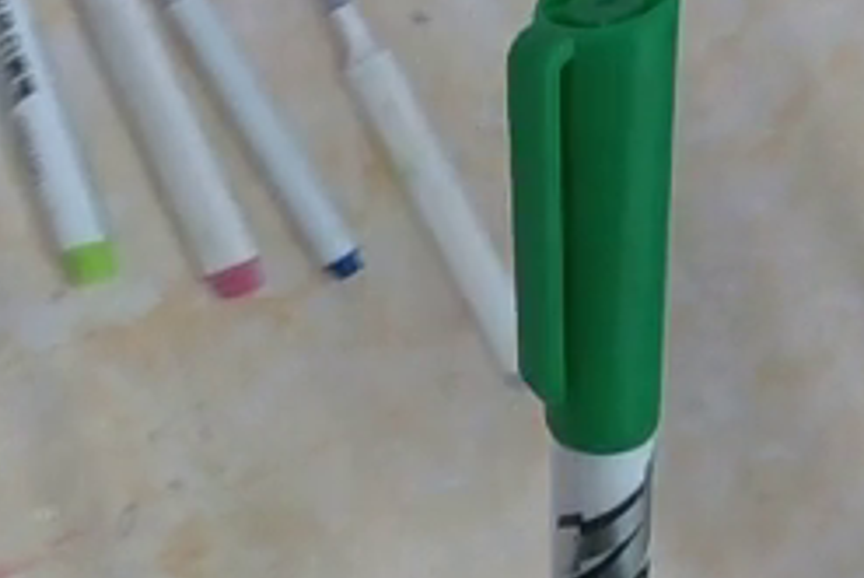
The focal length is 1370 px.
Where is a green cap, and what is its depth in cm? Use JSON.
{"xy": [592, 64], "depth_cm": 10.4}
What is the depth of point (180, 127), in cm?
29.6
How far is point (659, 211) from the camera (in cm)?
11.3
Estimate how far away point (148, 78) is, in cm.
29.3
